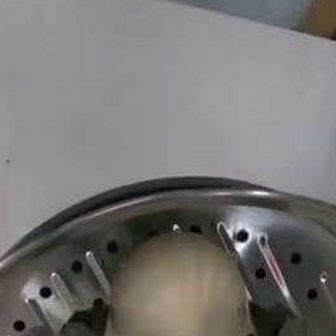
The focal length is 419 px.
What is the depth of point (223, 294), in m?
0.236
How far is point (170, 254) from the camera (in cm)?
24.1
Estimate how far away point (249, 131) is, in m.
0.383
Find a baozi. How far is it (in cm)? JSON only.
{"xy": [174, 289], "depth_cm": 23.4}
